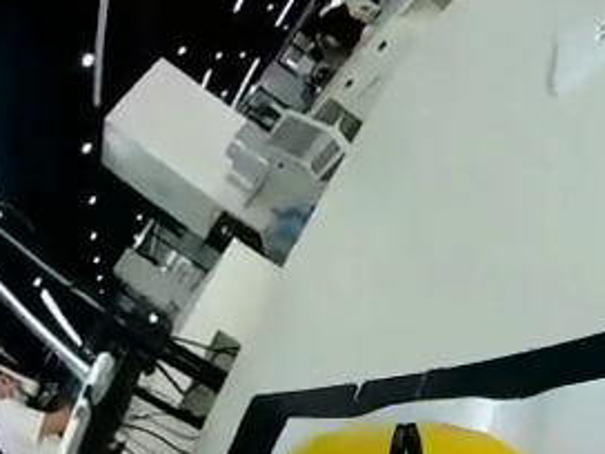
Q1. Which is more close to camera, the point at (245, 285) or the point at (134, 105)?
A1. the point at (245, 285)

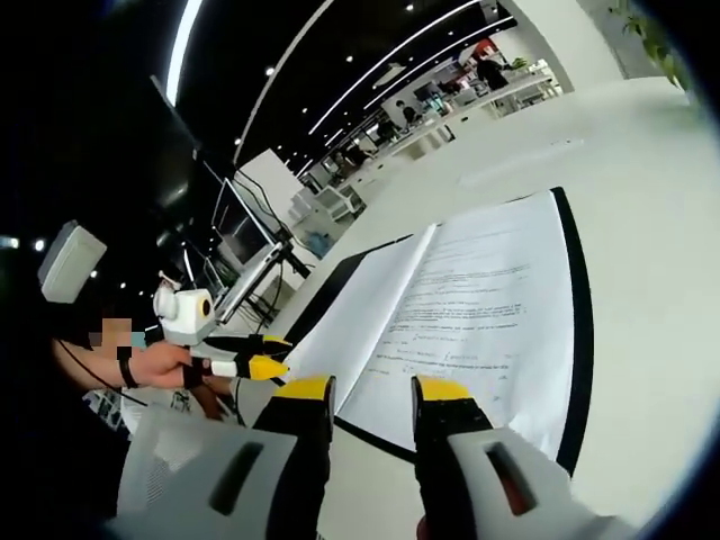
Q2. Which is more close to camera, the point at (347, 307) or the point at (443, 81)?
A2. the point at (347, 307)

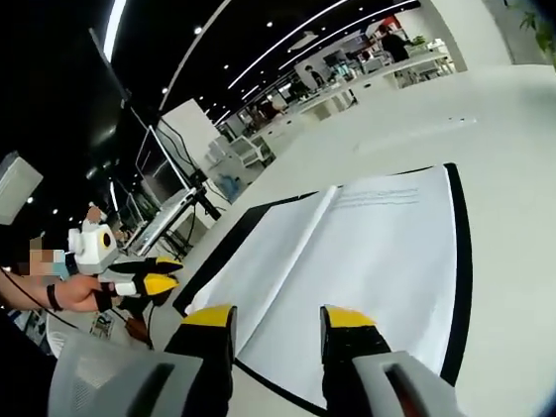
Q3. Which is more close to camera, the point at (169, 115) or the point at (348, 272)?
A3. the point at (348, 272)

